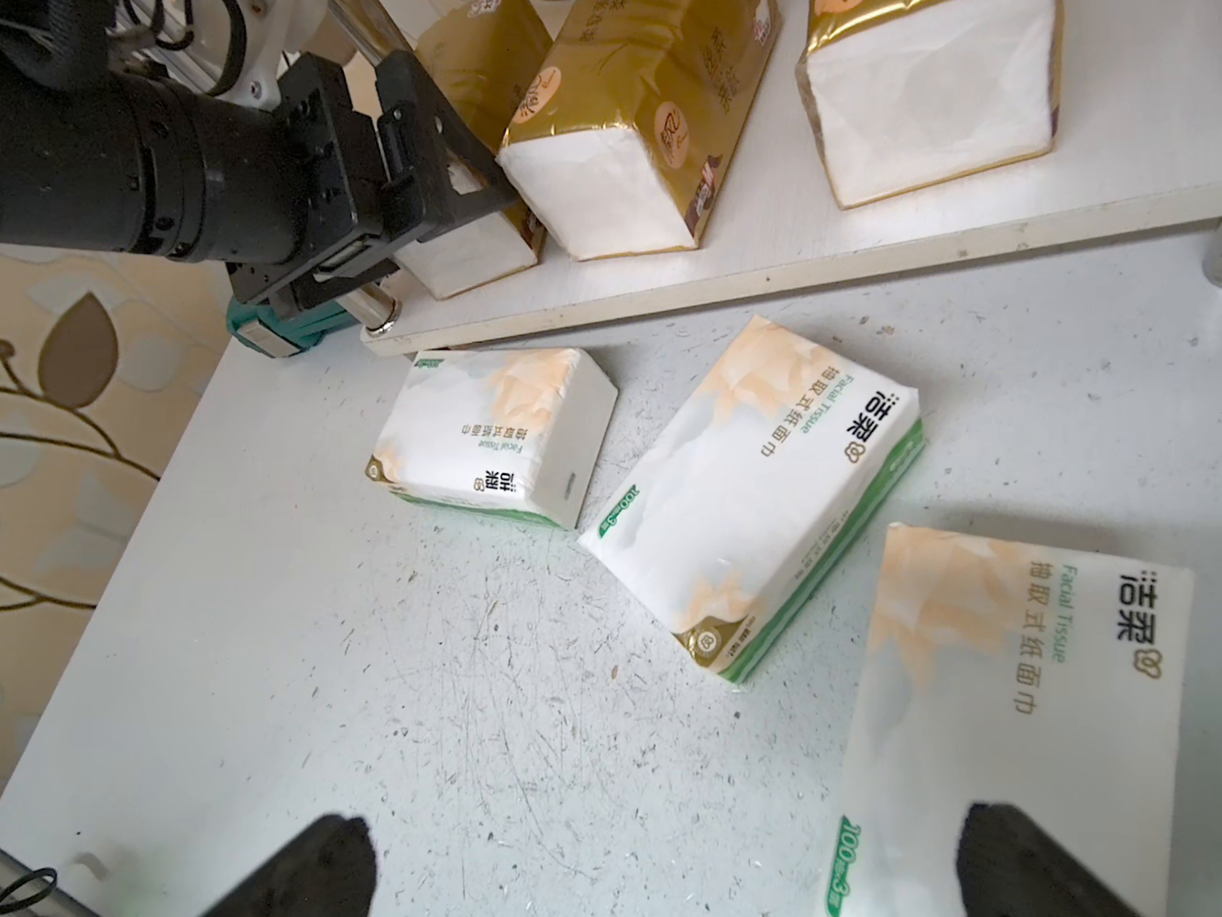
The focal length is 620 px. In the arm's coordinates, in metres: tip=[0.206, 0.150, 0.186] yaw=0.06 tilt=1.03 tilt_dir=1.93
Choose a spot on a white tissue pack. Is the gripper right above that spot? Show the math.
White tissue pack: at (494, 430)
Going straight down, the gripper lands at: (830, 856)
Offset right in the picture ≈ -0.158 m
Offset up in the picture ≈ 0.194 m
Picture right, in the arm's axes = (cos(yaw), sin(yaw)) = (cos(0.06), sin(0.06)) = (0.998, 0.060)
Picture up, in the arm's axes = (-sin(yaw), cos(yaw)) = (-0.060, 0.998)
Move = offset right · picture right + offset up · picture up = -0.158 · (0.998, 0.060) + 0.194 · (-0.060, 0.998) = (-0.169, 0.184) m
Target = tip + move = (0.206, 0.150) + (-0.169, 0.184) = (0.037, 0.334) m
Distance to move = √((-0.169)² + 0.184²) = 0.250 m
Lined up (within 0.02 m)? 0.250 ≥ 0.02, so no
